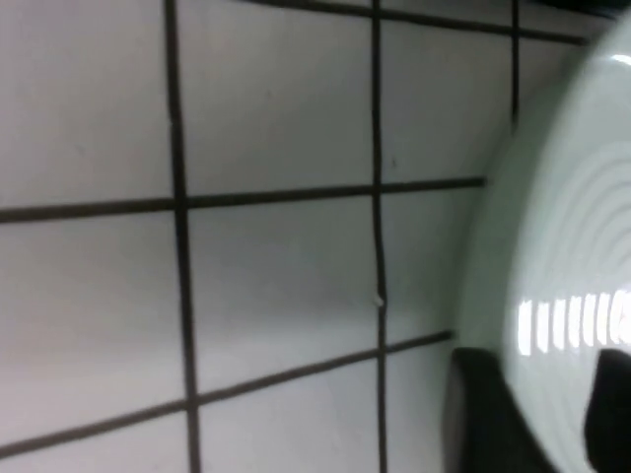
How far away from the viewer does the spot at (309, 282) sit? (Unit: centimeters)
16.5
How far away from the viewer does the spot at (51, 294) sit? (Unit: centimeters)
12.6
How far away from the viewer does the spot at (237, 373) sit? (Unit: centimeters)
15.3
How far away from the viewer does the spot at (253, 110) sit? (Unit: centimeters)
15.2
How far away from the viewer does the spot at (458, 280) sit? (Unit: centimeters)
20.3
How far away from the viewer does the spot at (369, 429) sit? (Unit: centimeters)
18.1
